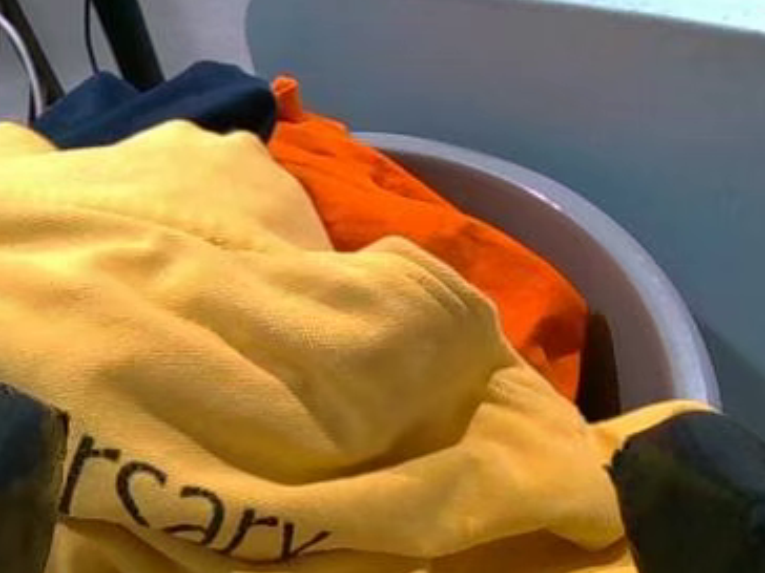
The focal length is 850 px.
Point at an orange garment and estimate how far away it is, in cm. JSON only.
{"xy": [364, 196], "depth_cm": 32.9}
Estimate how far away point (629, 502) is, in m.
0.10
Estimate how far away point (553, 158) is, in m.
0.37
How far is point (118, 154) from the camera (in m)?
0.27
